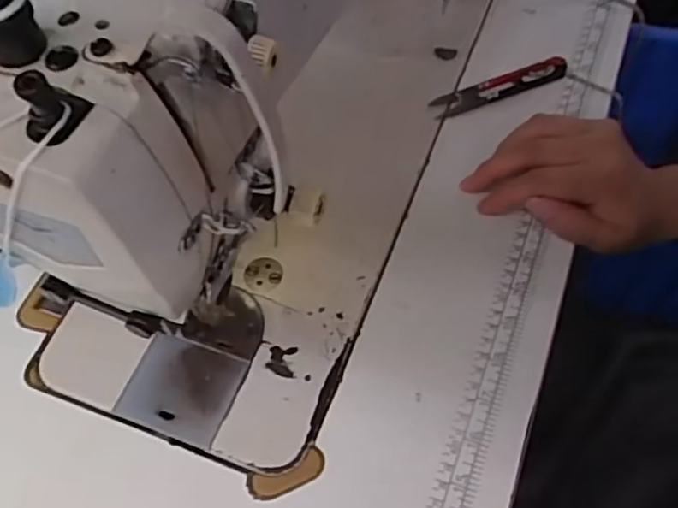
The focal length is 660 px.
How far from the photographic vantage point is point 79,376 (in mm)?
405

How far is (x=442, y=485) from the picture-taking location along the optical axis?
0.361 metres

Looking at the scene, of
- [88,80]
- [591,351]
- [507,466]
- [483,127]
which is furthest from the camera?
[591,351]

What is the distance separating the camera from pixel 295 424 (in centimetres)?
38.2

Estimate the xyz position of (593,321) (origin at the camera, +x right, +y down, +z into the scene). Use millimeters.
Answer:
(223, 60, 580)

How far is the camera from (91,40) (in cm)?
23.0

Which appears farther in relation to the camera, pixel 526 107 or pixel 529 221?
pixel 526 107

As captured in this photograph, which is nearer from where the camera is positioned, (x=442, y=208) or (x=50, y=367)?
(x=50, y=367)

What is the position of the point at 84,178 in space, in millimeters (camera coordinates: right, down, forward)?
(-82, -24, 212)

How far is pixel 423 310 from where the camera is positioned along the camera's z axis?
0.418 m

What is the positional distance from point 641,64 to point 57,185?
0.590m

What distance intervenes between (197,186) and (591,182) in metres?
0.266

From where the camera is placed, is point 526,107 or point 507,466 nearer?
point 507,466

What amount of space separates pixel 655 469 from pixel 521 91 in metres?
0.307

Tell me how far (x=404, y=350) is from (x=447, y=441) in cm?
6.0

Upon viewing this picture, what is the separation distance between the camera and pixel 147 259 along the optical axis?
25.1 centimetres

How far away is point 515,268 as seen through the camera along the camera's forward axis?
1.405 feet

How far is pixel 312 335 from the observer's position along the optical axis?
41.2cm

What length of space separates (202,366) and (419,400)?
0.437 feet

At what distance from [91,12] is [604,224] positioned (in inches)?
12.77

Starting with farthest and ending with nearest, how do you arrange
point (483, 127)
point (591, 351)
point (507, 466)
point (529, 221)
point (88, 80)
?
point (591, 351), point (483, 127), point (529, 221), point (507, 466), point (88, 80)

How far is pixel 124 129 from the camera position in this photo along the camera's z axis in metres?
0.221

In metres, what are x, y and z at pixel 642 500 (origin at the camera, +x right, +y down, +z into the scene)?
(0.229, 0.186, 0.500)
